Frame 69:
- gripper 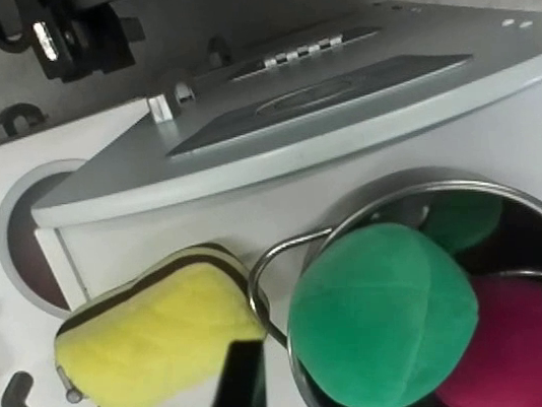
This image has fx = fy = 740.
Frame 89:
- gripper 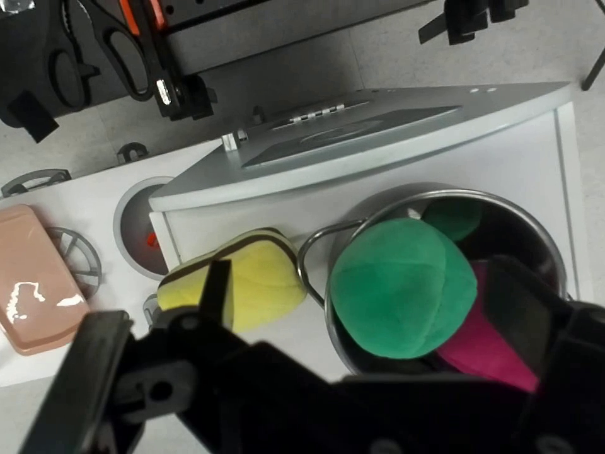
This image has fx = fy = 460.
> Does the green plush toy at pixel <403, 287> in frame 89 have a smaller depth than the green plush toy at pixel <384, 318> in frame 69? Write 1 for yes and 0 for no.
1
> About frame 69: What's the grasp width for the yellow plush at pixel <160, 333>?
4.9cm
